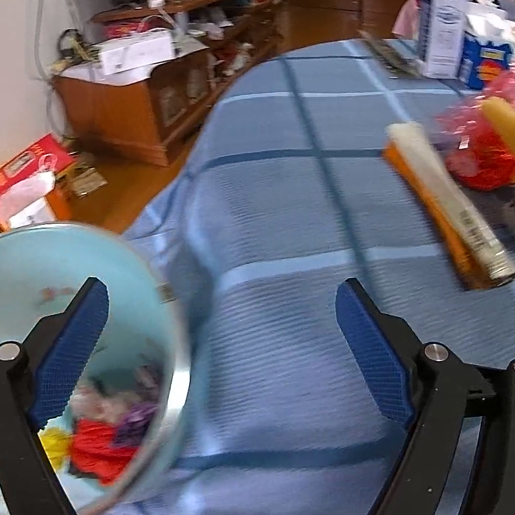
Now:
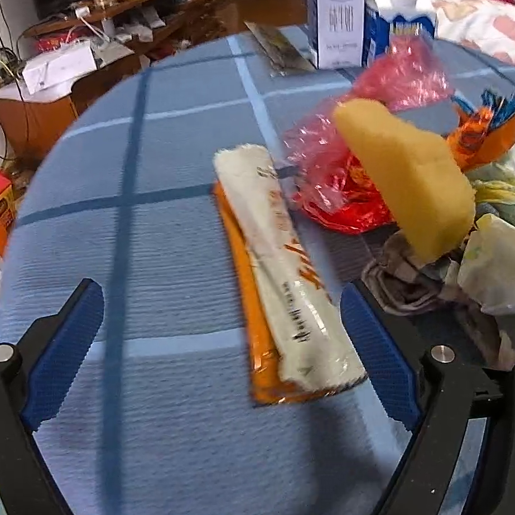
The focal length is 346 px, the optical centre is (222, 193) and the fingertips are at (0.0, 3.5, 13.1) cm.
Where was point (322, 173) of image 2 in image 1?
[463, 148]
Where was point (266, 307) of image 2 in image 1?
[454, 227]
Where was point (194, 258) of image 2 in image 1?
[387, 198]
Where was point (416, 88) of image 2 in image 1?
out of view
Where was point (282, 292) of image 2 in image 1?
[460, 218]
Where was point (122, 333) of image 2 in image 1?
[359, 244]
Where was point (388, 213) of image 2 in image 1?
[514, 175]
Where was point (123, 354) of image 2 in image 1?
[367, 258]
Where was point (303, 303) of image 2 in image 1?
[477, 224]
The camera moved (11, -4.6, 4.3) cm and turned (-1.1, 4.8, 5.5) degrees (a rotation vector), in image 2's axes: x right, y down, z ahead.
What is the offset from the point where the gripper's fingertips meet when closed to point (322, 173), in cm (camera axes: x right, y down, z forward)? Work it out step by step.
In image 1: (463, 148)
Lens distortion: too large to triangulate
Estimated depth: about 18.1 cm
Right of the camera: about 5.4 cm
Down from the camera: about -1.1 cm
Offset = (right, down, depth) - fingertips = (5.4, -1.1, 18.1) - (0.0, 3.5, 13.1) = (5.4, -4.6, 5.0) cm
Between the fingers? no
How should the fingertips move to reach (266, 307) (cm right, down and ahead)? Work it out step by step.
In image 1: (454, 227)
Lens distortion: too large to triangulate
Estimated depth: about 14.4 cm
Right of the camera: about 1.9 cm
Down from the camera: about 5.0 cm
Offset = (right, down, depth) - fingertips = (1.9, 5.0, 14.4) - (0.0, 3.5, 13.1) = (1.9, 1.5, 1.3) cm
Between the fingers? maybe
